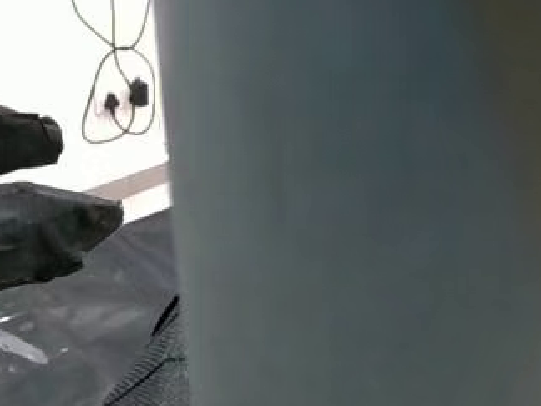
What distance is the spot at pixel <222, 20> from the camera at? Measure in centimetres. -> ~4.5 cm
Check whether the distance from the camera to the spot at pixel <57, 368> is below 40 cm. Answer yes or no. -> yes
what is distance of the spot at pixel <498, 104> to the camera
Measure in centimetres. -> ~4.0 cm
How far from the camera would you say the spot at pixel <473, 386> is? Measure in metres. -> ~0.048 m
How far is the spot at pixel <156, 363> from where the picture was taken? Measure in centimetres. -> ~8.2 cm
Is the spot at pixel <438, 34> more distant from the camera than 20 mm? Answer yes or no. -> yes
